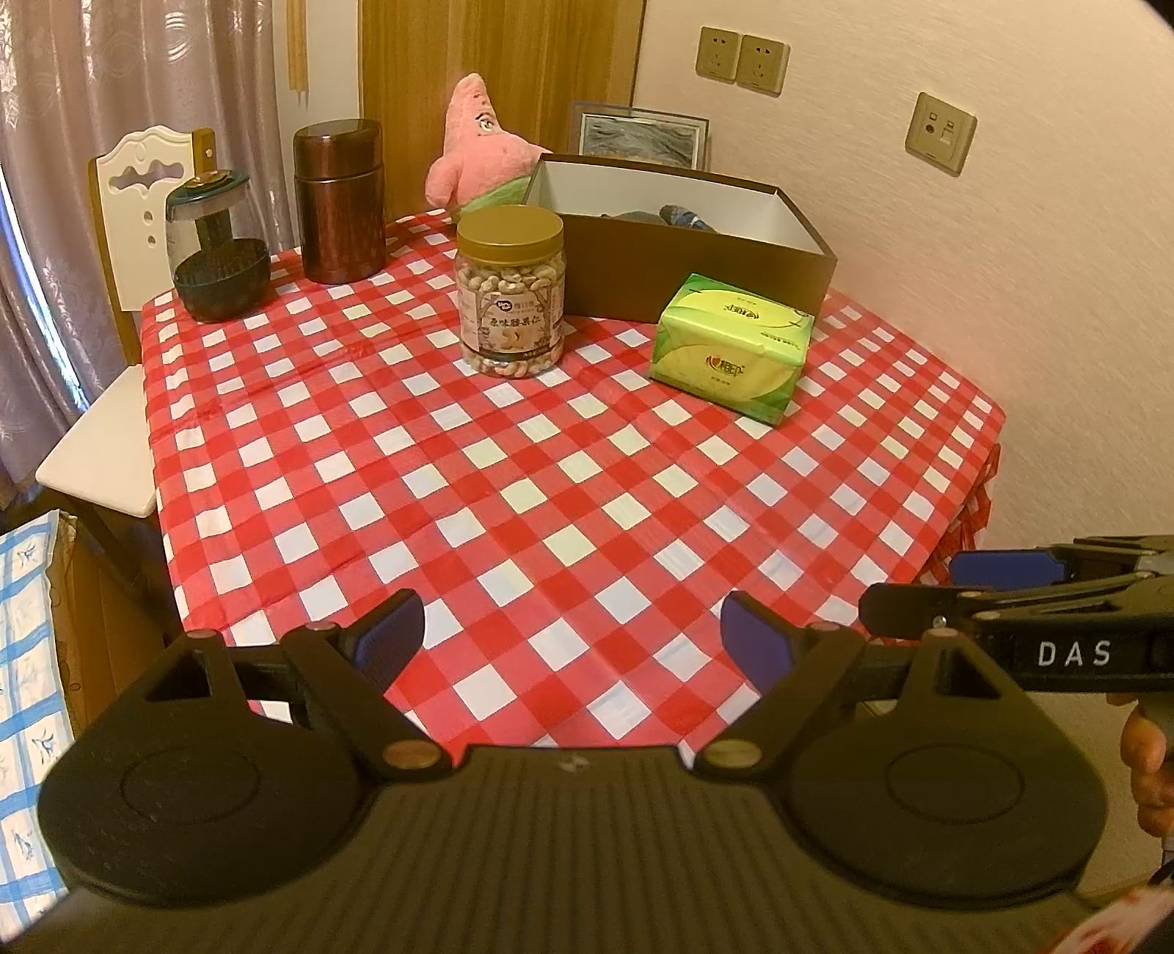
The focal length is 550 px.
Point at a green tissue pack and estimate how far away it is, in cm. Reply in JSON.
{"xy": [727, 346], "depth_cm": 44.9}
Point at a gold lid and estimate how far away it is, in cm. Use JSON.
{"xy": [499, 233], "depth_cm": 42.4}
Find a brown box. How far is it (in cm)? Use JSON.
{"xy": [625, 269], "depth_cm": 54.0}
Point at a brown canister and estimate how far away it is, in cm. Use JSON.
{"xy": [340, 153], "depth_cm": 50.2}
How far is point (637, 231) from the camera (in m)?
0.505
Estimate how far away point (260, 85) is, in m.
0.993
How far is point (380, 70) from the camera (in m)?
0.570
